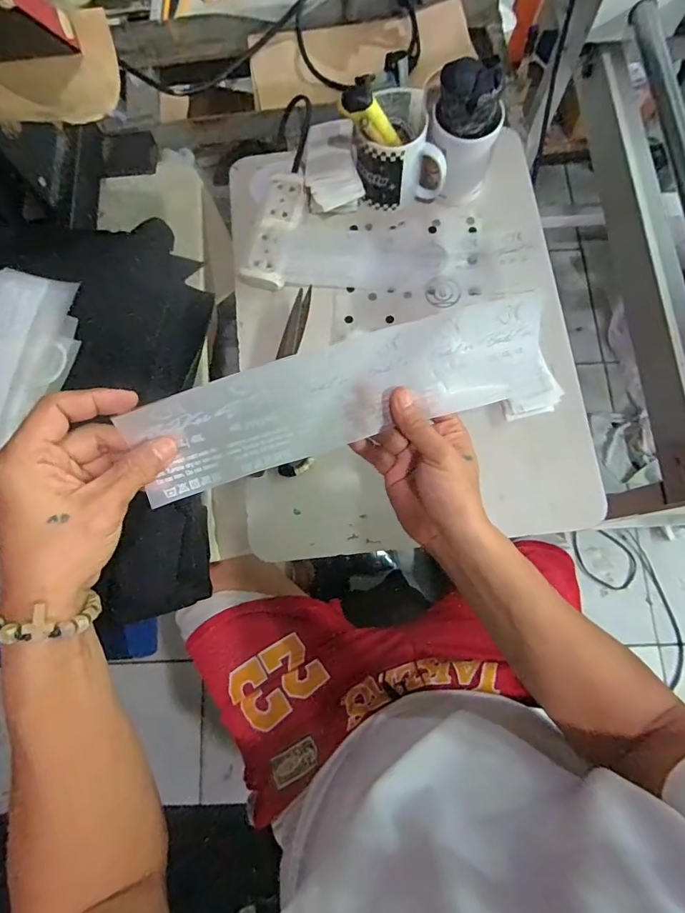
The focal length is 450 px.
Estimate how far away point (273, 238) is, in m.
0.572
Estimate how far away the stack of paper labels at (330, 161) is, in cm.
58.5
